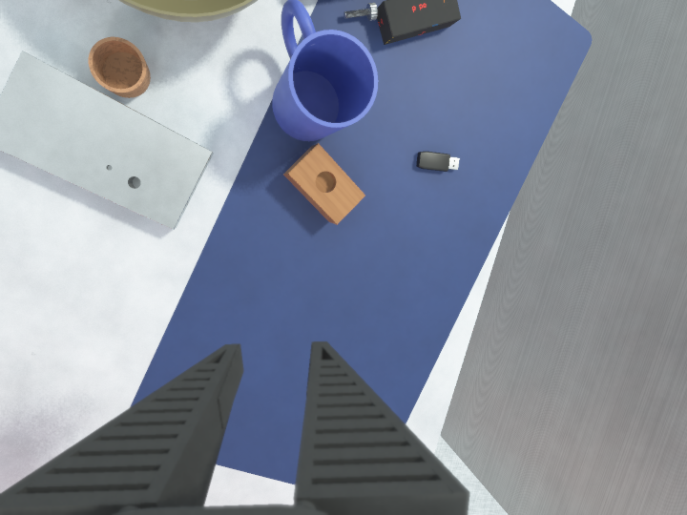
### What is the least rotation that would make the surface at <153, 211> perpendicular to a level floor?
~90°

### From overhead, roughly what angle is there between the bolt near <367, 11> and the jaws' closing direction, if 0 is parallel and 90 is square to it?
~10°

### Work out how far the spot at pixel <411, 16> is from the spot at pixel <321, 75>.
~0.098 meters

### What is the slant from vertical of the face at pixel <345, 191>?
~90°

